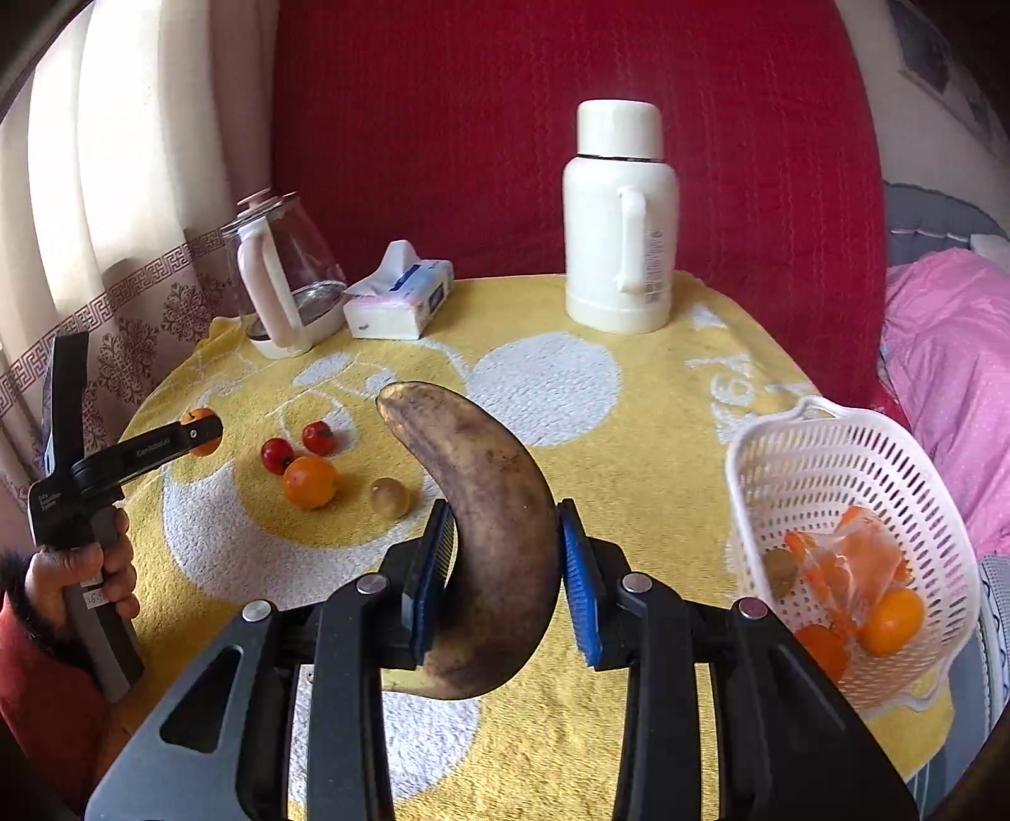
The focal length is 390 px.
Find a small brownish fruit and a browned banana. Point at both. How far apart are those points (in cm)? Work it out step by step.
Small brownish fruit: at (389, 497), depth ~ 22.8 cm
Browned banana: at (487, 537), depth ~ 10.0 cm
Difference across the image ~ 6.7 cm
Depth difference = 22.8 - 10.0 = 12.8 cm
Total distance = sqrt(difference across the image**2 + depth difference**2) = sqrt(6.7**2 + 12.8**2) = 14.4 cm
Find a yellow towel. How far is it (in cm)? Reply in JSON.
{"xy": [632, 480], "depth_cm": 24.5}
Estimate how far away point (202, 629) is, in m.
0.171
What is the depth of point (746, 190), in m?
0.665
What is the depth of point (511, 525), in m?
0.101
